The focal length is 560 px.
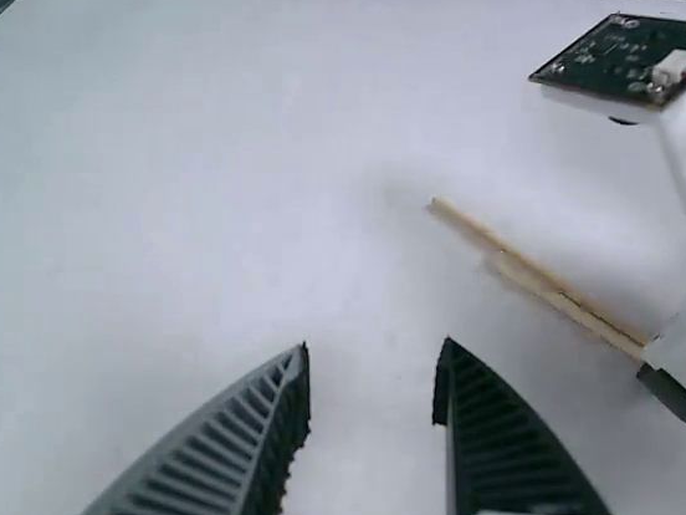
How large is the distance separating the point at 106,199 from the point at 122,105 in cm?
8.9

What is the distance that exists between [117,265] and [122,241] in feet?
0.051

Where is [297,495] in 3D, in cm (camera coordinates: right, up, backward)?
(-1.7, -8.8, -20.8)

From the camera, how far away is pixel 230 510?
8.3 centimetres

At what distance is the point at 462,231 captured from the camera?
27.6cm

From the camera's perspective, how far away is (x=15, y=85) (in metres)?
0.404

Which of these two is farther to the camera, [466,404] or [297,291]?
[297,291]

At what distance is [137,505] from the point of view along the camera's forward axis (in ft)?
0.269

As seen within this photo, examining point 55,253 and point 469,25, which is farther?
point 469,25

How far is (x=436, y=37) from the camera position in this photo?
38.5cm

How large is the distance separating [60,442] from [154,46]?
29.7 centimetres

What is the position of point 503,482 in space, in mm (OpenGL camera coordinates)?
(25, -34, -87)

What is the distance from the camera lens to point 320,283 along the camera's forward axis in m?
0.267

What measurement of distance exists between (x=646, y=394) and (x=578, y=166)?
128 mm

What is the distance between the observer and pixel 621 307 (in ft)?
0.792

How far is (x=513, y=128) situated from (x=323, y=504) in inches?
8.83

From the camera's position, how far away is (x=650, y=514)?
0.192 m

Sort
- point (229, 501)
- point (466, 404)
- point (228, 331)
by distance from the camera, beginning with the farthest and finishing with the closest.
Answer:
point (228, 331), point (466, 404), point (229, 501)

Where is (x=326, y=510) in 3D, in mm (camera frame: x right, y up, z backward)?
(-6, -91, -204)

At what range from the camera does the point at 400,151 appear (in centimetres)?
31.8

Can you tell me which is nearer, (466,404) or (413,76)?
(466,404)

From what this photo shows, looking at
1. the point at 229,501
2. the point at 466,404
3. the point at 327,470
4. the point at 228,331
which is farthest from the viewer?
the point at 228,331

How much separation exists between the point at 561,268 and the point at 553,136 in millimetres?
92
